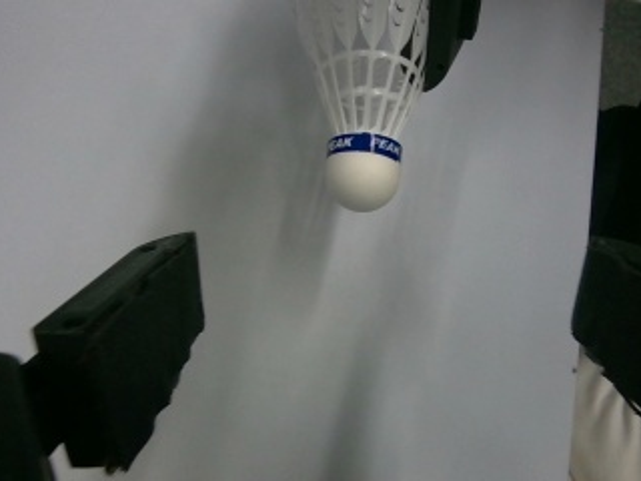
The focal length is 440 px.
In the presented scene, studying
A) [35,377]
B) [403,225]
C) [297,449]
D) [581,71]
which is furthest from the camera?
[581,71]

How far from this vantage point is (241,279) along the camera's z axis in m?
0.212

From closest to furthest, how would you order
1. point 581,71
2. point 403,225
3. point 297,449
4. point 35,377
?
point 35,377 → point 297,449 → point 403,225 → point 581,71

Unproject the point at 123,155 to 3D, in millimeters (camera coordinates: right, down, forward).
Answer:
(-103, -45, 235)

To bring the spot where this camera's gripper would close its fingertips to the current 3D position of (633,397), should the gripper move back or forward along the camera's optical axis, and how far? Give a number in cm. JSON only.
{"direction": "back", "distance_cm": 3.9}

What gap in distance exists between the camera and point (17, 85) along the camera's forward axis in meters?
0.251

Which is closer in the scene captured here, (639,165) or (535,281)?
(535,281)

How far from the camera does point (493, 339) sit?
200mm

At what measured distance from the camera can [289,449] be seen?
18.9cm

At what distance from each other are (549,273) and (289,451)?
14.9cm

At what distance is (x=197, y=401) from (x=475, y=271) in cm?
14.3

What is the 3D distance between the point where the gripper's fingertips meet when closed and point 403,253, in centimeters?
10.4

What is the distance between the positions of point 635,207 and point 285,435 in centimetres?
22.0

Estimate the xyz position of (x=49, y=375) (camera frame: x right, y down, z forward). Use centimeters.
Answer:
(-3.8, 1.9, 6.4)

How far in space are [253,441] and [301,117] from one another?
16.3 centimetres

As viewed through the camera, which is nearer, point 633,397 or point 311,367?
point 633,397

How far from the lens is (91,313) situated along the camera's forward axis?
0.067 meters

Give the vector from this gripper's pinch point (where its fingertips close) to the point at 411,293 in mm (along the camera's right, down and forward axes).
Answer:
(27, 18, 95)

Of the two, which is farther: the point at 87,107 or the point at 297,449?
the point at 87,107

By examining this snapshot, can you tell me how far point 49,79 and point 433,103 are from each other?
0.215 m

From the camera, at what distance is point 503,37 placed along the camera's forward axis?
25.2 centimetres

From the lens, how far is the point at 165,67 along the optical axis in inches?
9.88

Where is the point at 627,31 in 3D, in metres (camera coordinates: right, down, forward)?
(0.730, -0.498, 0.979)

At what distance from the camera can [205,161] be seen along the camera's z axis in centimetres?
23.2

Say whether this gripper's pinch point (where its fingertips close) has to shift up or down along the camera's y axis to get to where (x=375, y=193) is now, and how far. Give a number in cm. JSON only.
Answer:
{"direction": "up", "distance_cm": 2.2}

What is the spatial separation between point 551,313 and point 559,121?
0.109 meters

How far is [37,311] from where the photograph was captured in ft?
0.695
